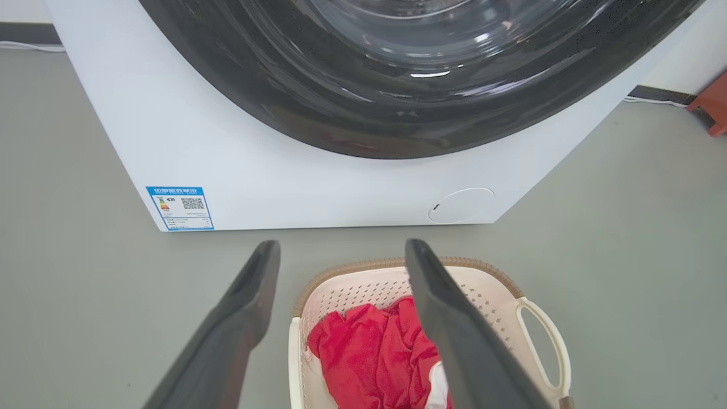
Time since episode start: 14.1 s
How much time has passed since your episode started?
14.1 s have passed since the episode started.

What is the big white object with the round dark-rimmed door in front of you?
It is a front-loading washing machine.

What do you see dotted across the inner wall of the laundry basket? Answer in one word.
Holes

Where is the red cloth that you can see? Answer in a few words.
Inside the basket

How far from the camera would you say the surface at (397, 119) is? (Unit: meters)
0.352 metres

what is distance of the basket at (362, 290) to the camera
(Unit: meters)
0.440 metres

